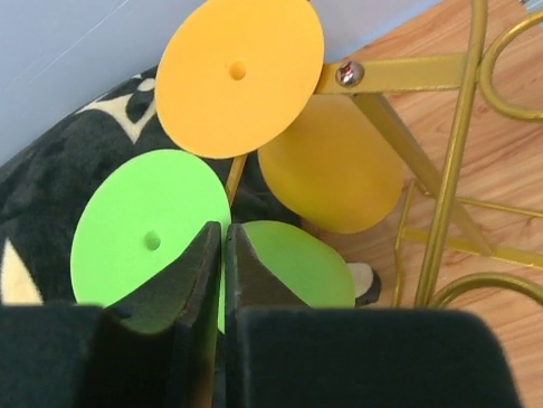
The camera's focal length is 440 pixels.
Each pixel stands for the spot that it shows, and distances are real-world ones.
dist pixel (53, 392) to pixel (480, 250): 0.383 metres
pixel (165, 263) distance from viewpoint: 0.158 metres
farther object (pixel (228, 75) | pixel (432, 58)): pixel (228, 75)
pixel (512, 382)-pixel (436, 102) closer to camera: pixel (512, 382)
